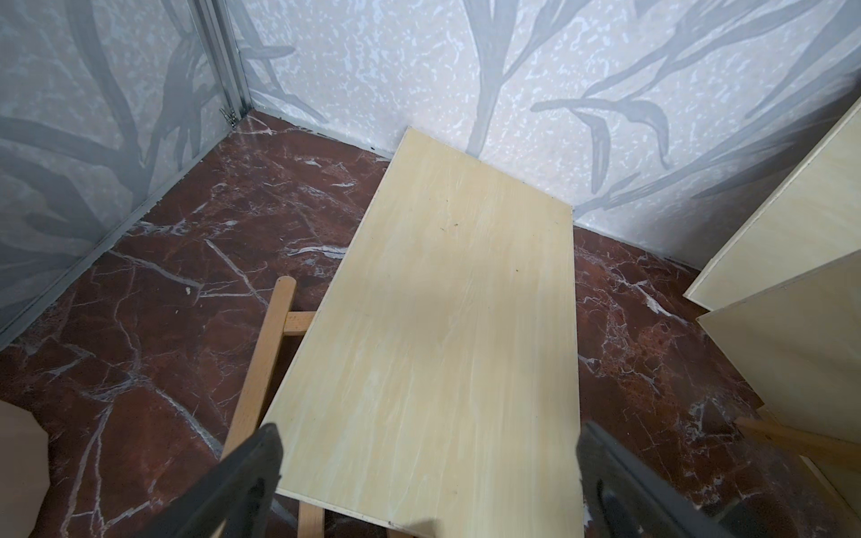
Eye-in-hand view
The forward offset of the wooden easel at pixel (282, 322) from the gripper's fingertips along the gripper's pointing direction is 7 in.
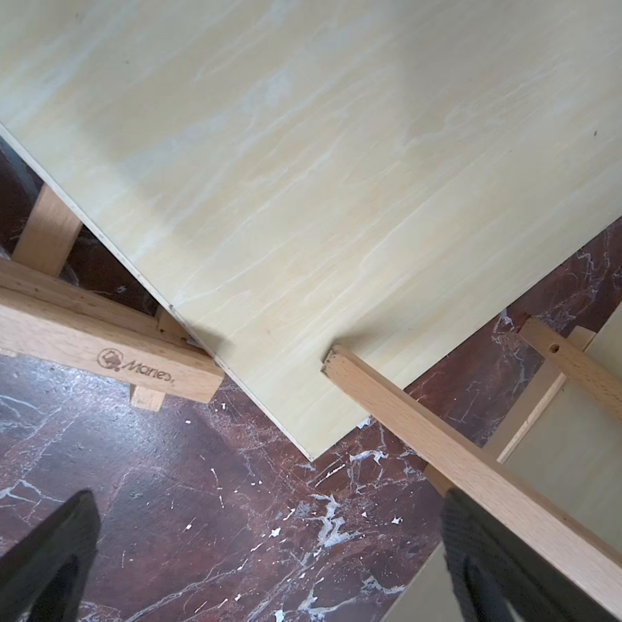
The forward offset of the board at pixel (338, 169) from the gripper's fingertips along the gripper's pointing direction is 5 in.
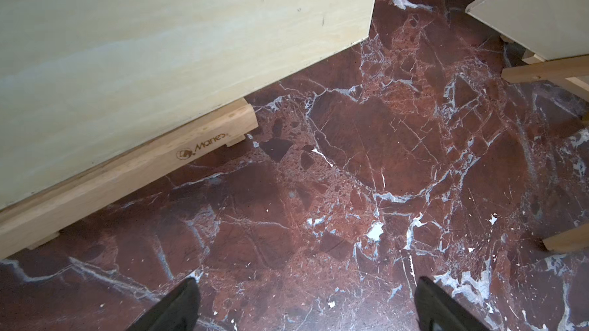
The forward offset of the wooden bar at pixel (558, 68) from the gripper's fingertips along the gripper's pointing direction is 9 in.
